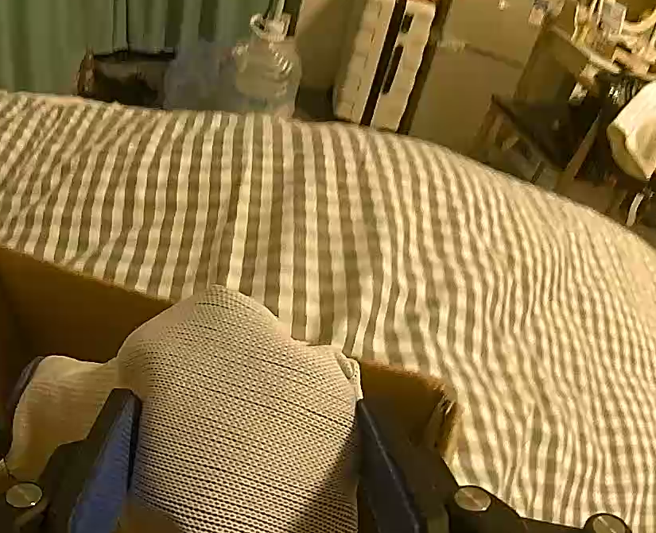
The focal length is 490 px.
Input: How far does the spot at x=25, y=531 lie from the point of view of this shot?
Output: 57 millimeters
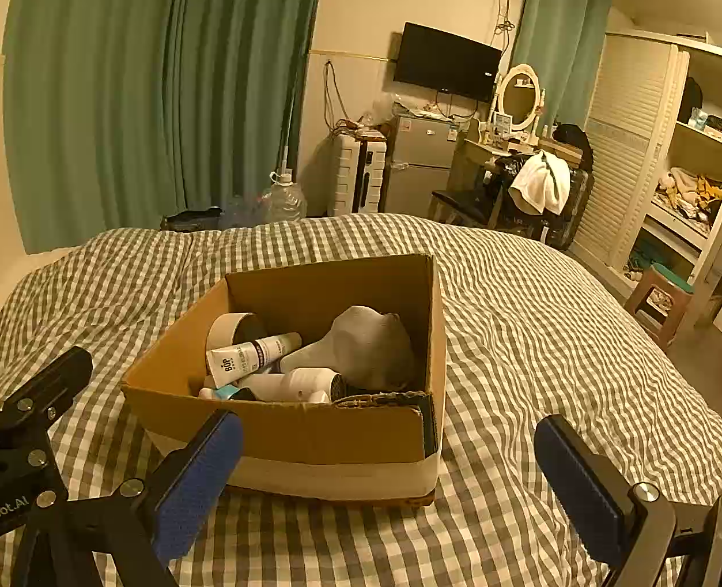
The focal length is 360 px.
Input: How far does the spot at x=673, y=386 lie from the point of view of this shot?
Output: 471 millimeters
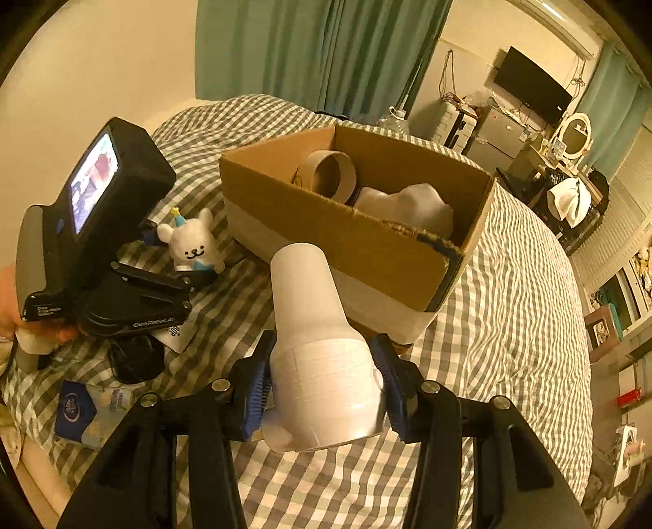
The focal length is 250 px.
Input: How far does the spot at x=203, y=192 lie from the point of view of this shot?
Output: 277 millimeters
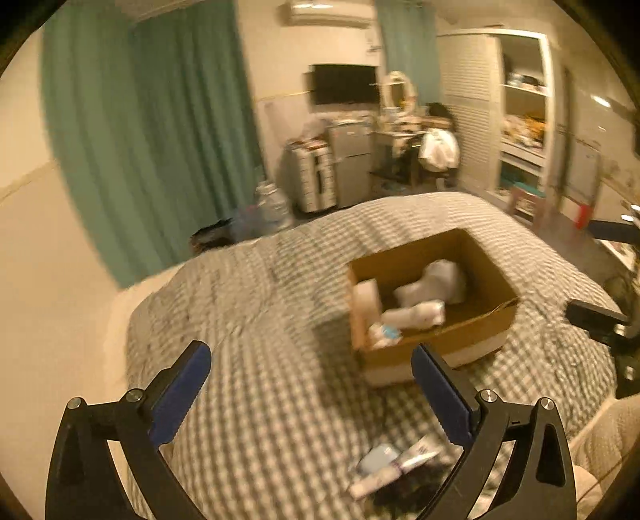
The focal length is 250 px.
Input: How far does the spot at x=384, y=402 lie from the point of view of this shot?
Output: 306 millimeters
